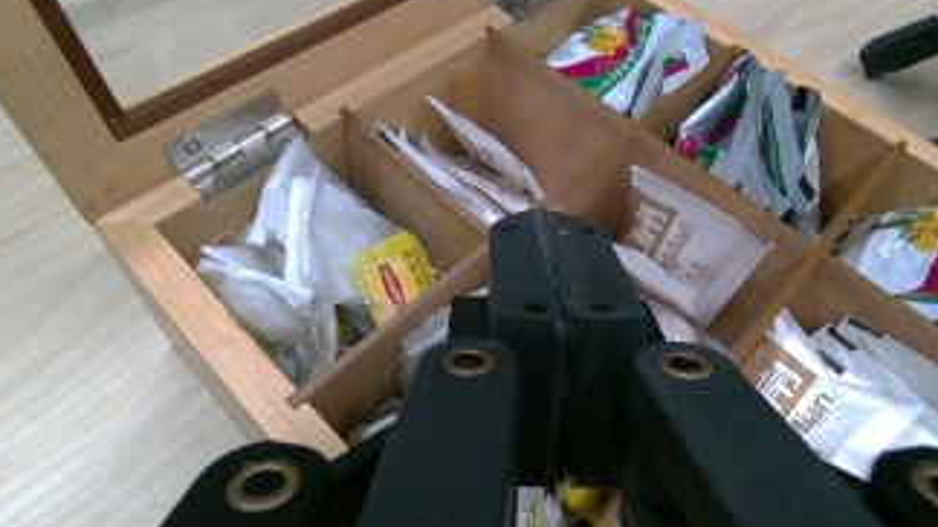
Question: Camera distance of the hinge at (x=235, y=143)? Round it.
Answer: Roughly 19 cm.

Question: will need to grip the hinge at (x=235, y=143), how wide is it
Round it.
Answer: I'd estimate 2 cm.

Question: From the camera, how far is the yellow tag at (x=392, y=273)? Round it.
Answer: Roughly 19 cm.

